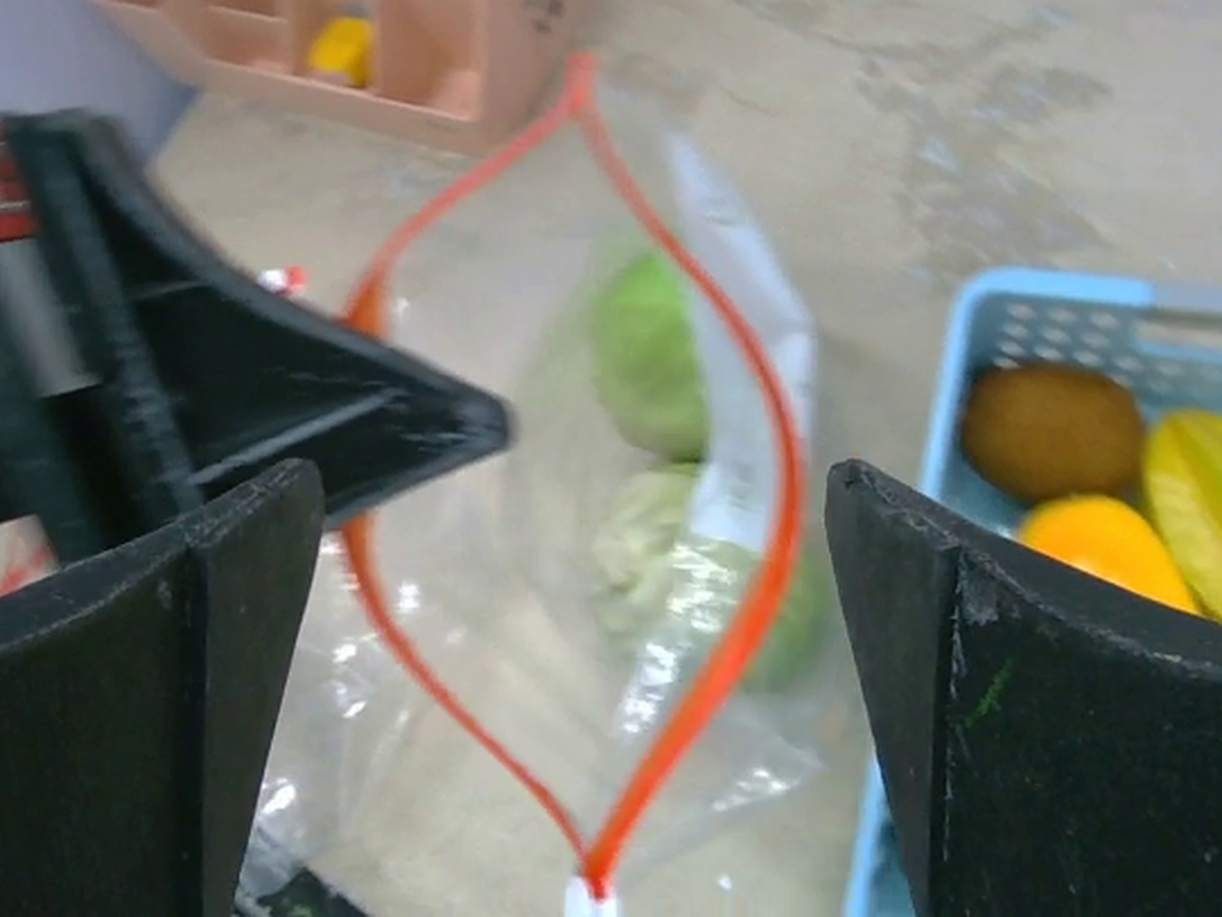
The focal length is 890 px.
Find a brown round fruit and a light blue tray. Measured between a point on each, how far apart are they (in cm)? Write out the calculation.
Brown round fruit: pixel (1049, 430), depth ≈ 35.0 cm
Light blue tray: pixel (1180, 342), depth ≈ 33.7 cm
Offset in the image plane ≈ 5.6 cm
Depth offset = 35.0 - 33.7 = 1.3 cm
Straight-line distance = √(offset in the image plane² + depth offset²) = √(5.6² + 1.3²) = 5.7 cm
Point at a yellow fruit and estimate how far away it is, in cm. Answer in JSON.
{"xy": [1214, 477], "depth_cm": 32.7}
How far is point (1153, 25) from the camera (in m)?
0.45
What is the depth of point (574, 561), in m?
0.44
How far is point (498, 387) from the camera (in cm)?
49.3
